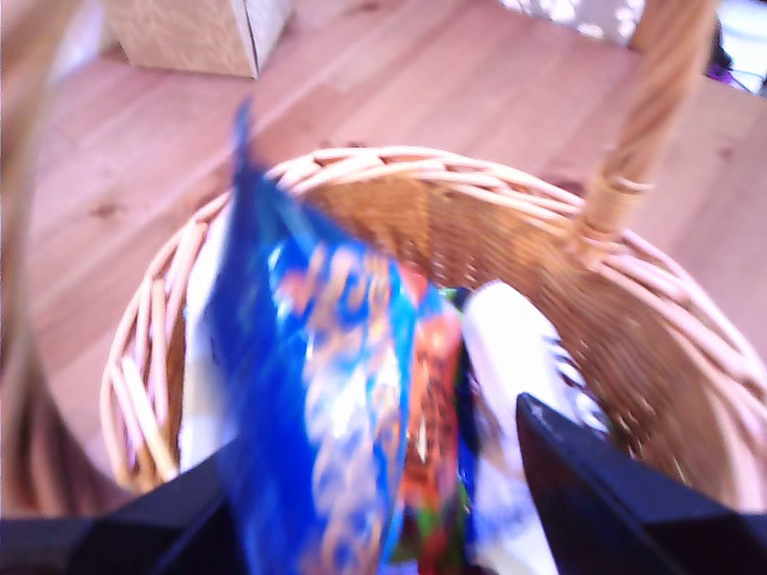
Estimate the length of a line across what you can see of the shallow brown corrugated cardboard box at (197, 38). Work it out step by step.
Actual size ≈ 12.2 cm
Edge pixels: (118, 38), (277, 38)
Size in the image = 277 - 118 = 159 px
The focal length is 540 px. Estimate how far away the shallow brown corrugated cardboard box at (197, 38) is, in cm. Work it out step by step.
Distance from the camera = focal length · actual size / size in the image = 540 · 12.2 / 159 = 41.4 cm
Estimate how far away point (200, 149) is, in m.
0.392
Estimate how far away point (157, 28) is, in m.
0.406
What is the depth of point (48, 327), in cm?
32.0
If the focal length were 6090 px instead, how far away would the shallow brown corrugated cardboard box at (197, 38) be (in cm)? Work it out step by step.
Distance from the camera = focal length · actual size / size in the image = 6090 · 12.2 / 159 = 467.3 cm
